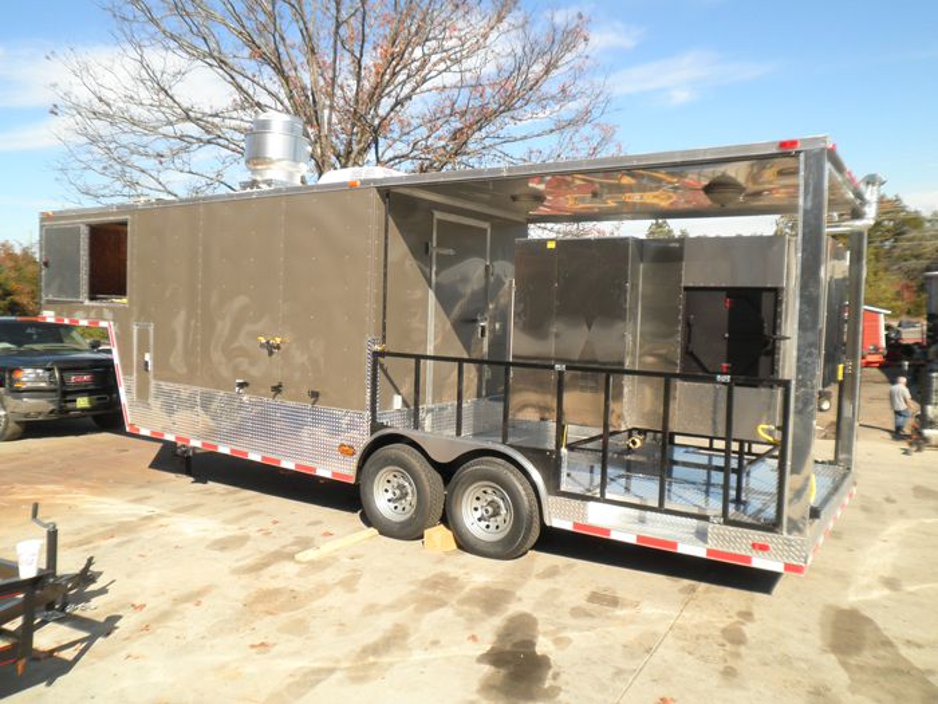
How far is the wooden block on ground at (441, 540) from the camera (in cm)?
619.9
